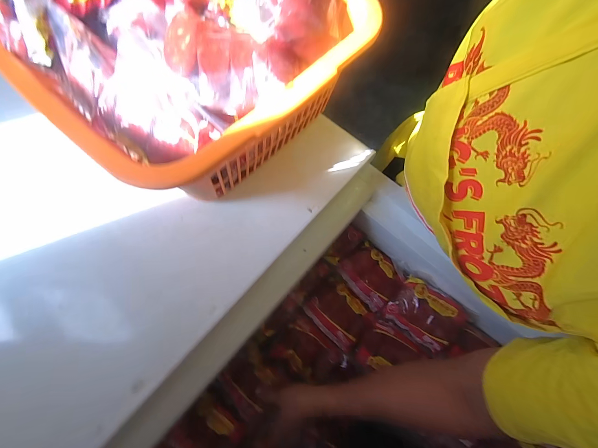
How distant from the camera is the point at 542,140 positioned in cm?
18.4

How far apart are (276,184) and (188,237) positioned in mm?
151

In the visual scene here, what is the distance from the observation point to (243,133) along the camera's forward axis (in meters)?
0.255

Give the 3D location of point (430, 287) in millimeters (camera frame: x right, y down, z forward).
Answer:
(248, 120, 508)

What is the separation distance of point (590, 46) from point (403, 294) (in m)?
0.430

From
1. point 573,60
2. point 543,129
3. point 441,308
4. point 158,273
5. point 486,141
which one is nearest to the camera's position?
point 573,60

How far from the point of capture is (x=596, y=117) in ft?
0.517

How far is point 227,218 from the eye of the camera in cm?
39.4

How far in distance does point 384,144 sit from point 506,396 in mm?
456

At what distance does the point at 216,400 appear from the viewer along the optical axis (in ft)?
1.602

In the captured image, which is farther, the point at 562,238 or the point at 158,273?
the point at 158,273

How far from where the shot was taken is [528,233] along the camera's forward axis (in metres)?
0.204

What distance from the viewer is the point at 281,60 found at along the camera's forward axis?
0.948 ft

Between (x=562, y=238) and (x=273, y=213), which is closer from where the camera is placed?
(x=562, y=238)

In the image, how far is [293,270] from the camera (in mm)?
436

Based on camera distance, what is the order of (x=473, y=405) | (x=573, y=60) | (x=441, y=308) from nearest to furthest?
(x=573, y=60) → (x=473, y=405) → (x=441, y=308)

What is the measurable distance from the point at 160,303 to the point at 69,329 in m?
0.122

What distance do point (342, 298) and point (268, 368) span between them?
192 millimetres

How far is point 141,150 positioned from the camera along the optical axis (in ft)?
0.953

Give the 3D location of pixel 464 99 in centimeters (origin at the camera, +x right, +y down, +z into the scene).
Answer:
(14.2, -10.7, 23.0)

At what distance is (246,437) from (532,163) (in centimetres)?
56.1

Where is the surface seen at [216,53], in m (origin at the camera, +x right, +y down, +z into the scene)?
(-0.083, -0.172, 0.271)

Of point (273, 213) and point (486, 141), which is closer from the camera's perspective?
point (486, 141)
